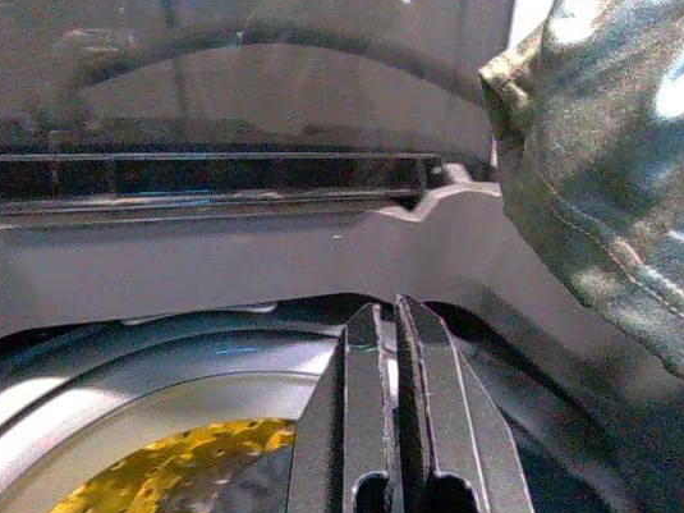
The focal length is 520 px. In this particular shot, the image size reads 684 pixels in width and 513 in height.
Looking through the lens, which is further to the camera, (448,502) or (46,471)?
(46,471)

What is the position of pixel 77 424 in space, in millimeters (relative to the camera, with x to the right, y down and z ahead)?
(-167, 106, 323)

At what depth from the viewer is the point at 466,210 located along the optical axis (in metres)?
0.339

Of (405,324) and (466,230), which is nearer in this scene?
(405,324)

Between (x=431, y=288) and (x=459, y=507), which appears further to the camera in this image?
(x=431, y=288)

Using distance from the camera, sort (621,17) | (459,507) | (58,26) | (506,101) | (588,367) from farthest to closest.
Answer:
(588,367), (58,26), (506,101), (621,17), (459,507)

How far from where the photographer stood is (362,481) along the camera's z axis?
68mm

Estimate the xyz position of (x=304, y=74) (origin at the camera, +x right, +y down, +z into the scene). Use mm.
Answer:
(-23, -110, 315)

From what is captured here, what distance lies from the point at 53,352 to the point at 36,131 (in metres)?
0.139

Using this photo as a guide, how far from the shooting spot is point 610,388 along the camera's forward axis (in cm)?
30.1

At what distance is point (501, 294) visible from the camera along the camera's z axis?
1.127ft

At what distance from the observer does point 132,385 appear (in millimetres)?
349

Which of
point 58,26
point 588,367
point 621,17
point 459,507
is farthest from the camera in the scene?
point 588,367

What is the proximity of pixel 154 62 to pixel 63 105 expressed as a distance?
0.172 feet

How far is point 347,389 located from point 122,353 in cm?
29.8

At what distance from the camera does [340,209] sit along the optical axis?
12.45 inches

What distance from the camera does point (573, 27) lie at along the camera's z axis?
16.0 centimetres

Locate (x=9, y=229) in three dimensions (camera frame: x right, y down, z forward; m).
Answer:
(-0.159, -0.013, 0.243)

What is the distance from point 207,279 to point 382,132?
151 mm

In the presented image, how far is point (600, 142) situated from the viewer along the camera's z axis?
0.157 m

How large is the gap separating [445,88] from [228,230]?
0.178m

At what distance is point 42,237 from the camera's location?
25.2 cm

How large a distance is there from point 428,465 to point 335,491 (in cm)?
1.3
